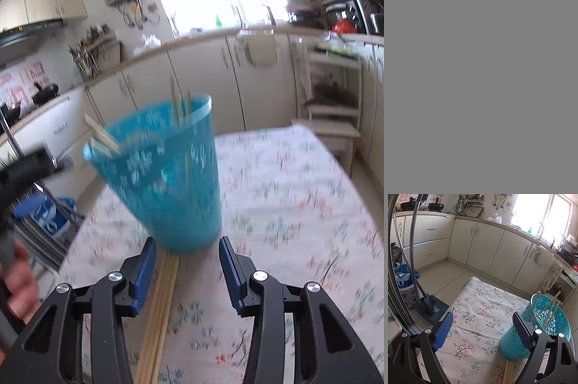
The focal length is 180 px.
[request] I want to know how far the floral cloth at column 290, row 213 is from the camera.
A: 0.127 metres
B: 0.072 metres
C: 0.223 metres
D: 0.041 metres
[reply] C
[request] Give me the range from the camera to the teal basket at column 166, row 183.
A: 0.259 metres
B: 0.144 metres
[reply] B
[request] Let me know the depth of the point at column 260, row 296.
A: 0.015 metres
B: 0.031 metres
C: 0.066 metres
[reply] C
